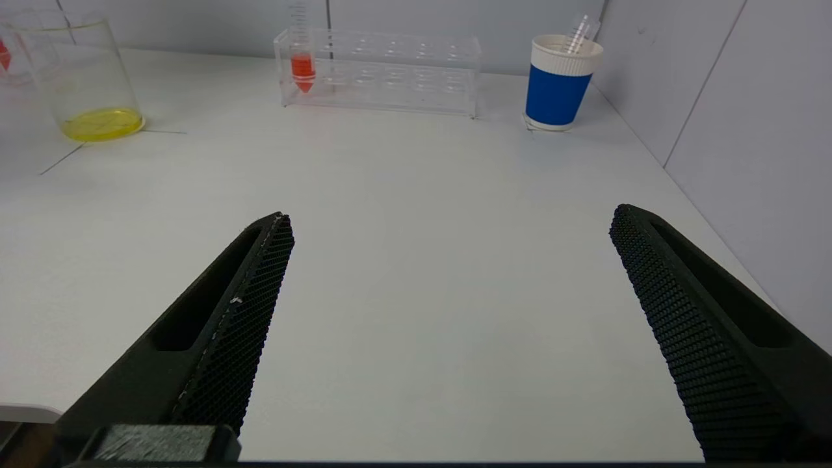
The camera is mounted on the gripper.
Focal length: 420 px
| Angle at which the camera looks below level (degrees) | 39° |
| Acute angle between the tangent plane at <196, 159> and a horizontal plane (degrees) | 0° |
